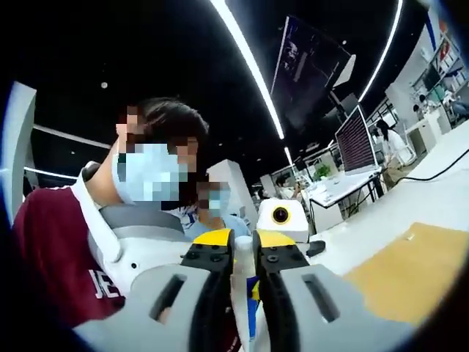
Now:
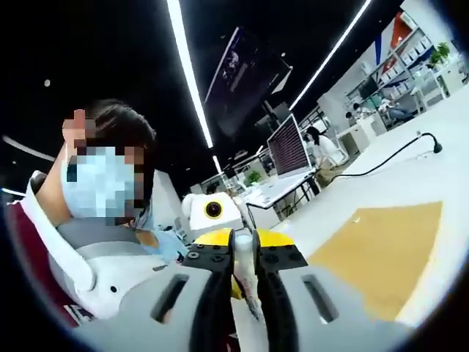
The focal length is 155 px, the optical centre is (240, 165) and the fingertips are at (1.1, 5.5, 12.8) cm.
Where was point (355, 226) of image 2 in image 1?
[407, 243]
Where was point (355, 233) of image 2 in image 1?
[406, 251]
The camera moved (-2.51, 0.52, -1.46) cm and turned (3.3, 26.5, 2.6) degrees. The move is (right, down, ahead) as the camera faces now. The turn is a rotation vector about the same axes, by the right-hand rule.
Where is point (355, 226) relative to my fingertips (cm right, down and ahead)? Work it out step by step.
In image 1: (407, 243)
Lens distortion: too large to triangulate
Estimated depth: about 22.8 cm
Right of the camera: about 22.8 cm
Down from the camera: about 12.2 cm
Offset = (right, down, depth) - fingertips = (22.8, 12.2, 22.8) - (1.1, 5.5, 12.8) = (21.7, 6.7, 10.0) cm
If I closed now, would that point be between the fingertips? no
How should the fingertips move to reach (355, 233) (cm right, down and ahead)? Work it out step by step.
In image 1: (406, 251)
Lens distortion: too large to triangulate
Estimated depth: about 20.8 cm
Right of the camera: about 21.3 cm
Down from the camera: about 12.8 cm
Offset = (right, down, depth) - fingertips = (21.3, 12.8, 20.8) - (1.1, 5.5, 12.8) = (20.2, 7.3, 8.0) cm
If I closed now, would that point be between the fingertips? no
